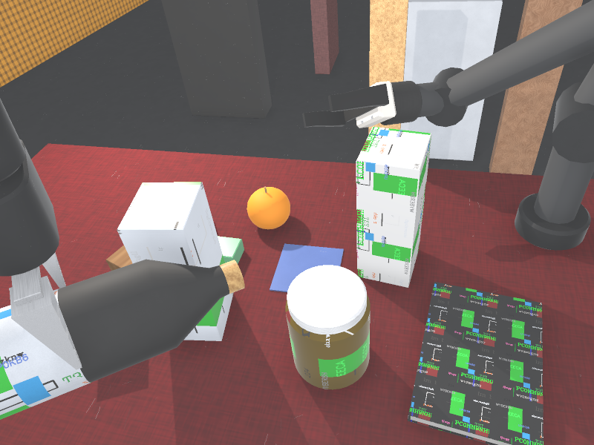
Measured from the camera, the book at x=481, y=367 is 0.52 m away.
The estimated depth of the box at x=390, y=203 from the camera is 0.54 m.
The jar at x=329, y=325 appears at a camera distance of 0.45 m.
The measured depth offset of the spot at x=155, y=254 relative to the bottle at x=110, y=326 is 0.09 m.
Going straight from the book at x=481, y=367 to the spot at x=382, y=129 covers 0.29 m.
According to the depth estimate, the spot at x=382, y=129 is 0.56 m from the camera.
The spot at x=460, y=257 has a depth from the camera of 0.65 m.
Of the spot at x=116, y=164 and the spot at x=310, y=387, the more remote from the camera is the spot at x=116, y=164.
